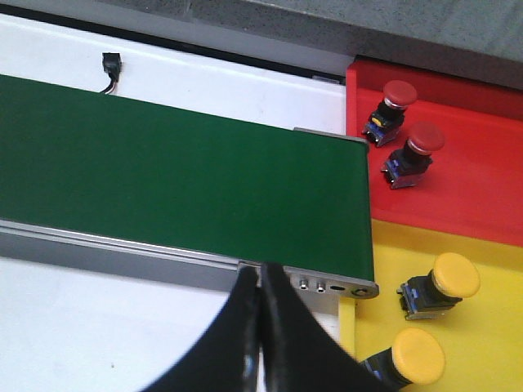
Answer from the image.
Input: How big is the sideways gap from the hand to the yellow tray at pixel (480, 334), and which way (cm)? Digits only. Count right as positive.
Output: 19.9
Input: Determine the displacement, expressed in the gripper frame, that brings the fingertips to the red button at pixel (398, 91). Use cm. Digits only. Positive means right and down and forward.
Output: 14.8, -1.2, 35.6
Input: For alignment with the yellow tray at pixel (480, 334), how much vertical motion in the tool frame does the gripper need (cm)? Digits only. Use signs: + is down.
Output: 18.7
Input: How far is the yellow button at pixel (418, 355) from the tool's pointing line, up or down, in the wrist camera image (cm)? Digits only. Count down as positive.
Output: 13.8
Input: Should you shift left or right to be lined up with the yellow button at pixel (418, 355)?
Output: right
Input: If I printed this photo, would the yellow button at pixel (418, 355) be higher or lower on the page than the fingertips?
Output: lower
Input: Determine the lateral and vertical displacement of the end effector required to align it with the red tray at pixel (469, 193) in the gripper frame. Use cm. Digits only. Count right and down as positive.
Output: 23.9, 10.2
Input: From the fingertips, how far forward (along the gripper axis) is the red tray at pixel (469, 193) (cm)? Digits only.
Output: 34.2
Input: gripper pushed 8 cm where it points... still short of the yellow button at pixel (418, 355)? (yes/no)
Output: yes
